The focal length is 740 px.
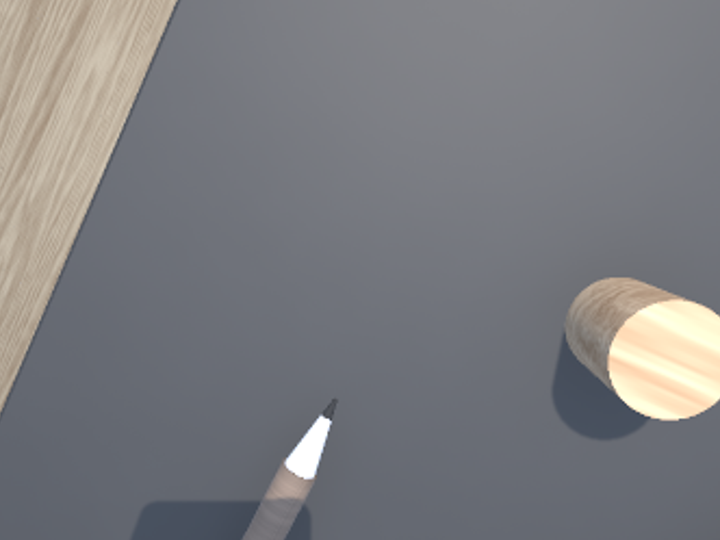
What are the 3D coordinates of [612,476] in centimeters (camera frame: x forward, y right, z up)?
(27.8, 9.2, -7.6)

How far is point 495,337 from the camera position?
273 millimetres

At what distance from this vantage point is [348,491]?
0.282 metres

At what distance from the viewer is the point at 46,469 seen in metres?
0.285

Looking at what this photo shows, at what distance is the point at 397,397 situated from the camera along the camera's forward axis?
0.277 meters

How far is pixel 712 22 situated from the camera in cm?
25.9

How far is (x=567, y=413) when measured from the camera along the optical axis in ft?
0.905

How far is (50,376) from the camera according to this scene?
0.280 meters

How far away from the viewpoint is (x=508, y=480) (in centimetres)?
27.9

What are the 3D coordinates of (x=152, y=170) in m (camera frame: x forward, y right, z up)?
(0.269, -0.077, 0.037)

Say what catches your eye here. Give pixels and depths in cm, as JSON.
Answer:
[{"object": "cylinder", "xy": [651, 348], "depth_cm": 22.0}, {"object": "marker", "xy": [265, 534], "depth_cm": 27.0}]
